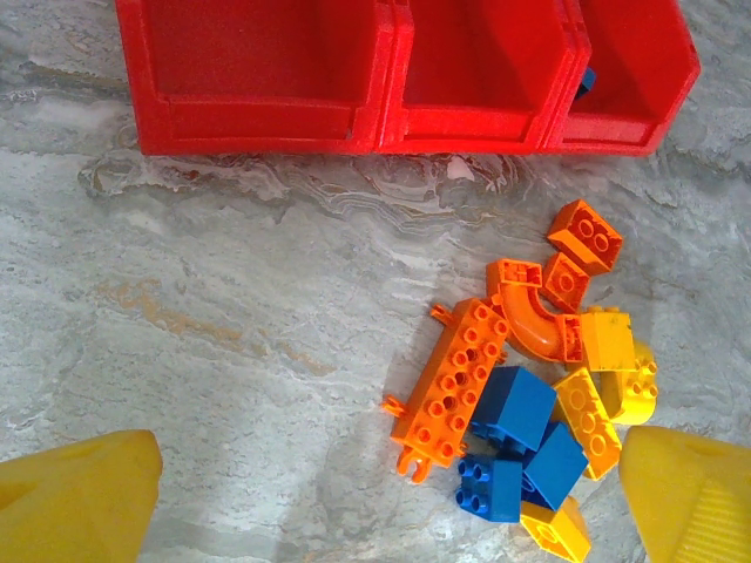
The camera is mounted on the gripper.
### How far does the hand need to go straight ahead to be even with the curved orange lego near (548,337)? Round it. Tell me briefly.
The curved orange lego near (548,337): 0.19m.

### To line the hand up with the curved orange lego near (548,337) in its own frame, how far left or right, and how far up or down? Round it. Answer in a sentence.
You'd move 0.11m right and 0.09m down.

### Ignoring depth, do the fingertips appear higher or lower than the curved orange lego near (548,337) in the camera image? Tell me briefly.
In the camera image, the fingertips appear lower than the curved orange lego near (548,337).

